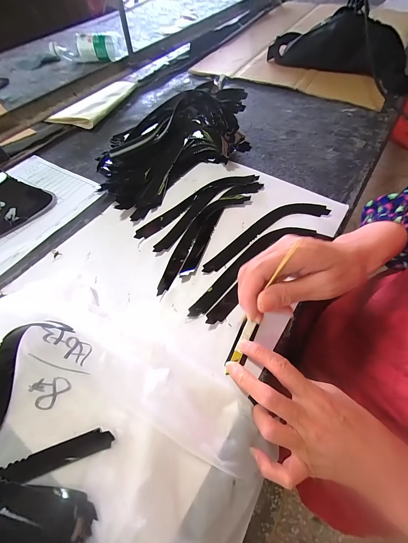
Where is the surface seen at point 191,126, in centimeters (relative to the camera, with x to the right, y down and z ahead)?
(-2.0, -24.2, 40.6)

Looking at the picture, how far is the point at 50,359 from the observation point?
0.808ft

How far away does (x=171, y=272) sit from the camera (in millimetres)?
327

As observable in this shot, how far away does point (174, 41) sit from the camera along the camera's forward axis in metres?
0.691

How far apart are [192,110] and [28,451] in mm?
480

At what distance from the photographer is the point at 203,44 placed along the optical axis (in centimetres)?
78.5

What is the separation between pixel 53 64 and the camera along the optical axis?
0.821 meters

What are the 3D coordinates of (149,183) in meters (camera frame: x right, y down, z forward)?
(-0.088, -0.144, 0.397)

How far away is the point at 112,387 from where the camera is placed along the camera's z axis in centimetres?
22.5

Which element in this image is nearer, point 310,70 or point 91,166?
point 91,166

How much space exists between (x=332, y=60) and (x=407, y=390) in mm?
689

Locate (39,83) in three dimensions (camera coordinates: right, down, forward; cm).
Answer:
(-50.4, -57.8, 74.9)

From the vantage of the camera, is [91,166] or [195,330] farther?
[91,166]

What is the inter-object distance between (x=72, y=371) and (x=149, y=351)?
7.9 centimetres

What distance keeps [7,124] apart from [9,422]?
51.9 cm

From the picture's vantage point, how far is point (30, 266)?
0.336 m

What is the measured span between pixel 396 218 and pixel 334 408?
0.635ft

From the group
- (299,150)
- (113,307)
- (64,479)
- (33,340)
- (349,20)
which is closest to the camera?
(64,479)

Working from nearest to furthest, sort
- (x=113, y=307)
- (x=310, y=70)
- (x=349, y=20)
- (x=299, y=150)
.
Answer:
(x=113, y=307)
(x=299, y=150)
(x=349, y=20)
(x=310, y=70)

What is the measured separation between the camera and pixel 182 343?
260 mm

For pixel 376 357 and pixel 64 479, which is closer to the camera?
pixel 64 479

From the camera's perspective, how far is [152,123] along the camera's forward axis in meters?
0.426

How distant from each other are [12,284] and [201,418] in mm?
289
